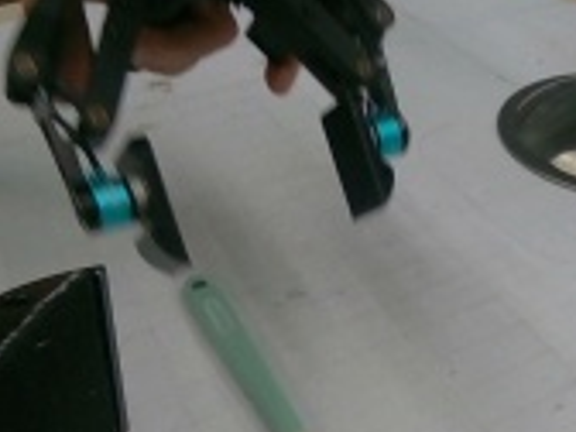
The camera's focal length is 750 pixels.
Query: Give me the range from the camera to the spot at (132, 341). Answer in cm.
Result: 32.7cm
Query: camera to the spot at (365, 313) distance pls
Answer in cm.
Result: 32.5cm
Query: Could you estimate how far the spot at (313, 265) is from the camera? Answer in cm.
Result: 35.5cm
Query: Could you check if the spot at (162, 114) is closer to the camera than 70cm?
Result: Yep
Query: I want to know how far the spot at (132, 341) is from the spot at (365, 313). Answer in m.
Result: 0.100m
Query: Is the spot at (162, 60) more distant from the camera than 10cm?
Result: Yep
